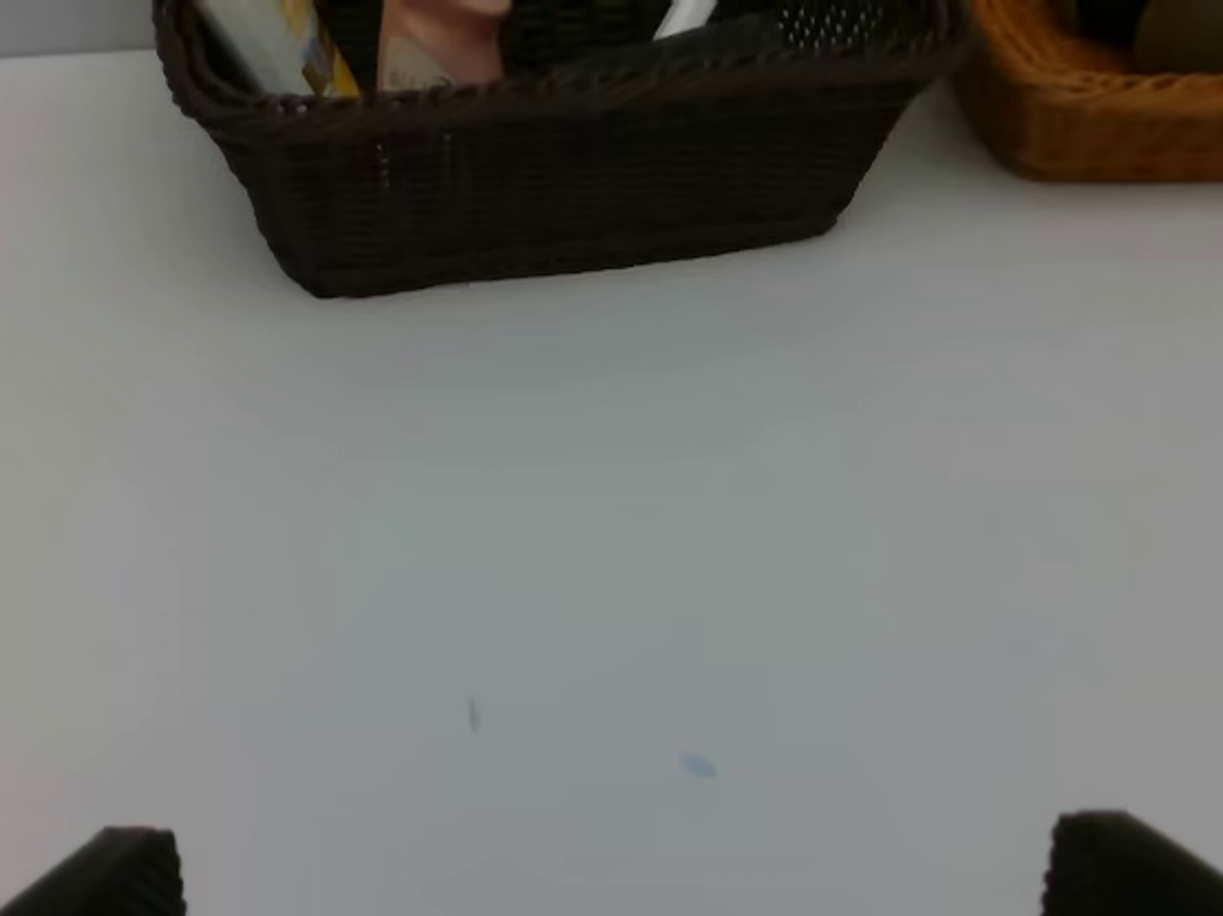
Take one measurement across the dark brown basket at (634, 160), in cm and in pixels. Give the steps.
Real size ≈ 19.9 cm
Edge pixels: (219, 147), (879, 147)
Apparent size = 879 - 219 = 660 px
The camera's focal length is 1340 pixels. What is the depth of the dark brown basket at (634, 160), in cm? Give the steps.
Depth = focal length · real size / apparent size = 1340 · 19.9 / 660 = 40.4 cm
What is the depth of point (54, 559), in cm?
35.9
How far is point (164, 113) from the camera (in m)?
0.494
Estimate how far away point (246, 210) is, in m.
0.460
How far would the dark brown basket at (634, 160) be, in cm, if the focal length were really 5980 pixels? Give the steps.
Depth = focal length · real size / apparent size = 5980 · 19.9 / 660 = 180.3 cm
